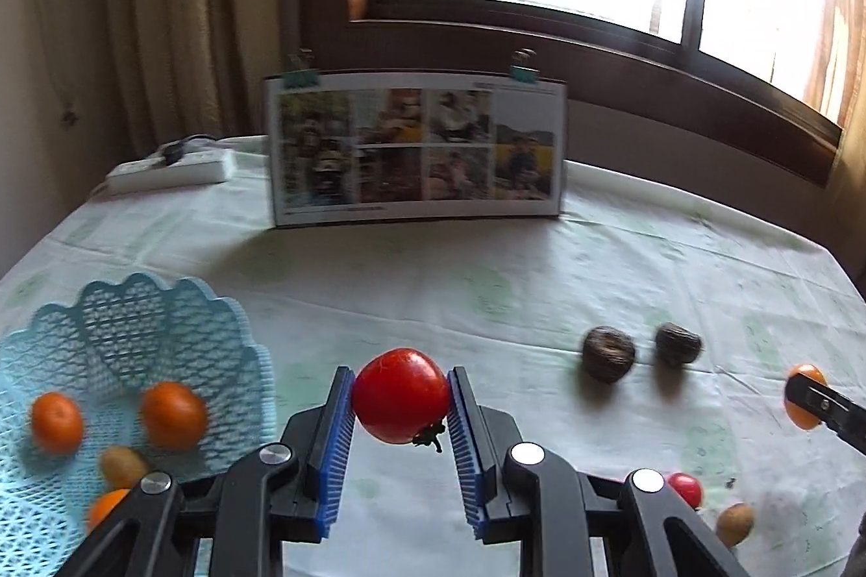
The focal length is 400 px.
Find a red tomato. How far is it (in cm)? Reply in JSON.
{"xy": [400, 404], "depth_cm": 10.5}
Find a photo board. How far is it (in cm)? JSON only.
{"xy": [419, 155], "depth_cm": 35.5}
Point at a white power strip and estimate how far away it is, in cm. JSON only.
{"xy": [172, 171], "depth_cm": 43.2}
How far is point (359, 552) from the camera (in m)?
0.154
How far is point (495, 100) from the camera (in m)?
0.343
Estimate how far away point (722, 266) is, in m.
0.336
